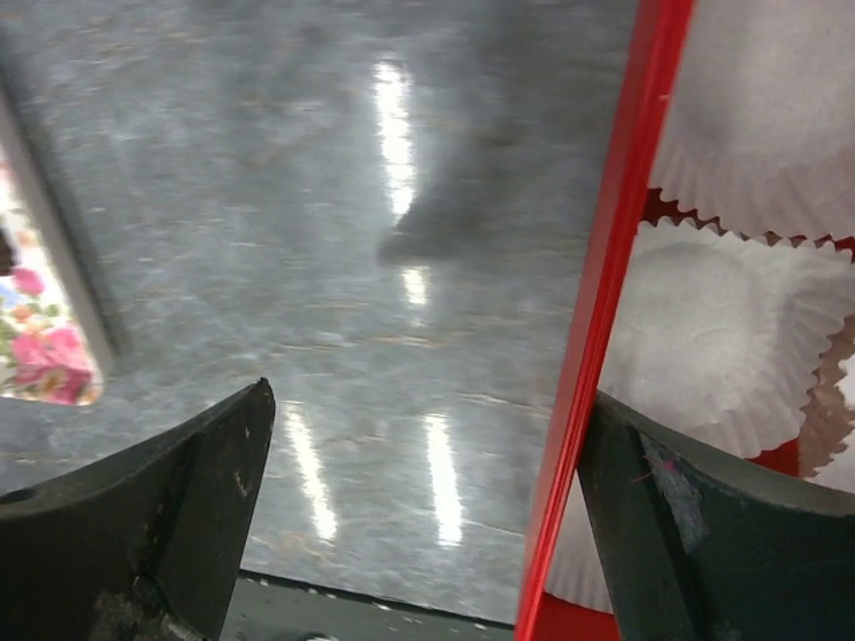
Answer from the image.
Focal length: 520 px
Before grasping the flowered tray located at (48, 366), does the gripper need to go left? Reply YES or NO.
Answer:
YES
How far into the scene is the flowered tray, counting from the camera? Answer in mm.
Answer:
259 mm
